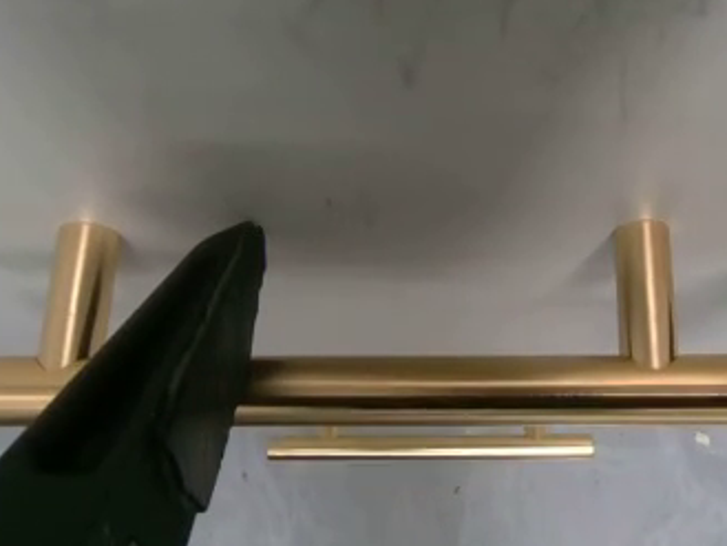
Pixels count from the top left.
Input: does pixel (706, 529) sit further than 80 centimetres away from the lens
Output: No.
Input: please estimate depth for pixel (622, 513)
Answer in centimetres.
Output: 48.8 centimetres.
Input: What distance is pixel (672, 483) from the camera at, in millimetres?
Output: 489 millimetres.
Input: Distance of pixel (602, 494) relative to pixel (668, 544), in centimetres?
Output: 5.7 centimetres.
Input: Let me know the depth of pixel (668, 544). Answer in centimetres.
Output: 47.8 centimetres.
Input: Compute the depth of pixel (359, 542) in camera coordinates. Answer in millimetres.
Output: 508 millimetres.
